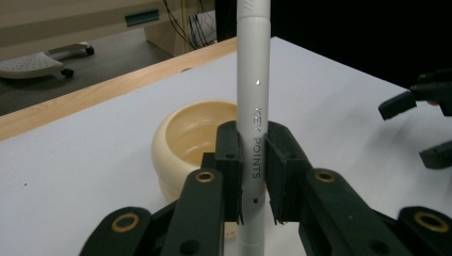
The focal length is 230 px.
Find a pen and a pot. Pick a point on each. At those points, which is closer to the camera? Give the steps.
Pen: at (253, 107), depth ~ 9.0 cm
Pot: at (183, 140), depth ~ 21.5 cm
Depths: 9.0 < 21.5
Closer to the camera: pen
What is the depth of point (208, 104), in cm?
21.4
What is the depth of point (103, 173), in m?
0.27
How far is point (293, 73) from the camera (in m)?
0.46
